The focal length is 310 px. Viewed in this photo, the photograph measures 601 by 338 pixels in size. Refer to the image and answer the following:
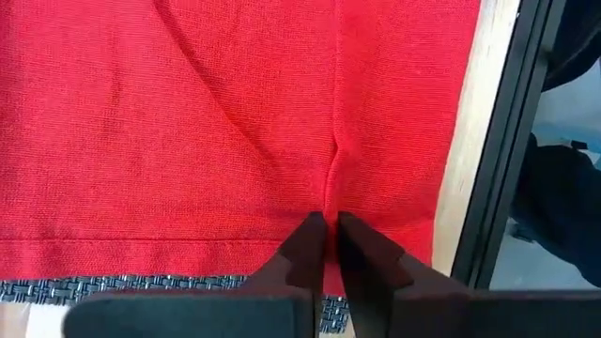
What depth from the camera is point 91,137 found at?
0.330ft

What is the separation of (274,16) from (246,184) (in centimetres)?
6.0

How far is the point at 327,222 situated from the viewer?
0.105 meters

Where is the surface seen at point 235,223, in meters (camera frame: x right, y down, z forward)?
(-0.024, 0.018, 0.107)

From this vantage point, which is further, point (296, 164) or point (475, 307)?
point (296, 164)

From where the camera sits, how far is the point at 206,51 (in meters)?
0.104

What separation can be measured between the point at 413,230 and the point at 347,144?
0.138ft

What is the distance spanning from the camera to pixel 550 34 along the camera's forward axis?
0.427 ft

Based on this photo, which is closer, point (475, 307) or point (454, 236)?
point (475, 307)

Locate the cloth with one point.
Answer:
[330, 246]

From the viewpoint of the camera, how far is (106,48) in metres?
0.100

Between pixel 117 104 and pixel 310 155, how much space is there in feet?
0.221

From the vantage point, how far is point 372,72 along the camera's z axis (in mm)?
113

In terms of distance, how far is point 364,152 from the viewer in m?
0.112

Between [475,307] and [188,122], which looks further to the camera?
[188,122]

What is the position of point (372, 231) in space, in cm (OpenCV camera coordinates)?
(2.0, 1.7, 8.7)

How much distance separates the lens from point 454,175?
12.9 cm

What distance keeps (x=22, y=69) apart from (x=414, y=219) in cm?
14.4
